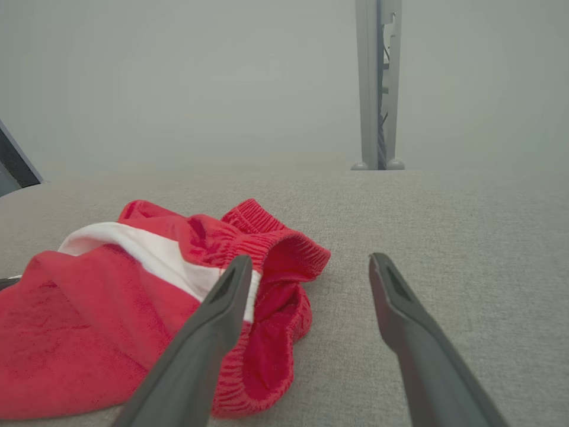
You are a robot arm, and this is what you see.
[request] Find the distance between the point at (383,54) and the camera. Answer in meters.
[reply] The depth is 0.530m.
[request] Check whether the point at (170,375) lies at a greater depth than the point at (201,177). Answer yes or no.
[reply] no
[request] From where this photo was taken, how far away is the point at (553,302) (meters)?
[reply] Its depth is about 0.157m.
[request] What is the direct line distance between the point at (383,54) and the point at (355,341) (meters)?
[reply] They're about 0.534m apart.
